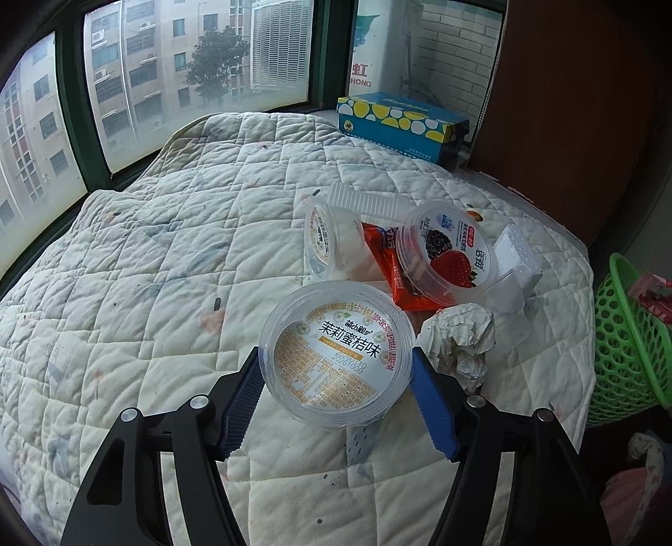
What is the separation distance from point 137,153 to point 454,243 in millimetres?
567

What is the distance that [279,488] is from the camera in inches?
4.67

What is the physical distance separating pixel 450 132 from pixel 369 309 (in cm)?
38.5

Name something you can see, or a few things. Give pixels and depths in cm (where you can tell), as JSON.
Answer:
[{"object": "ribbed clear plastic strip", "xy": [369, 201]}, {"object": "crumpled paper ball", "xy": [460, 340], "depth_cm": 12.7}, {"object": "orange wrapper", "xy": [390, 269], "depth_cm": 20.4}, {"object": "berry-labelled cup", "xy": [445, 252], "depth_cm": 18.6}, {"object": "white foam block", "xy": [516, 256], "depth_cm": 16.9}, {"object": "blue tissue box", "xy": [403, 124], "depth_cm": 36.3}]

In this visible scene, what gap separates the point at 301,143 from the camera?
410 mm

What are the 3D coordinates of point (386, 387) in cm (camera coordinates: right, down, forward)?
(2.2, 4.4, 10.6)

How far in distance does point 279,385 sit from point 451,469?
0.131 m

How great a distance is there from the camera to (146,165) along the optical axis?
0.363 m

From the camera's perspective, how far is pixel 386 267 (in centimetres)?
20.5

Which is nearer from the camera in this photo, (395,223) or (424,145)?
(395,223)

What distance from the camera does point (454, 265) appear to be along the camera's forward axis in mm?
183

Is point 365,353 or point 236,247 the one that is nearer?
point 365,353

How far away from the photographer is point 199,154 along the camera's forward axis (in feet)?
1.211

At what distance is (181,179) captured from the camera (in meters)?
0.325

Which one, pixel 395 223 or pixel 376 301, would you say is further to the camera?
pixel 395 223

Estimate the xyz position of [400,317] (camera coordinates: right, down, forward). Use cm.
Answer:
(3.1, 1.5, 11.9)

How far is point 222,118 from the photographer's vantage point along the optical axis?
39.5 centimetres

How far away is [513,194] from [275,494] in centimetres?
54.4
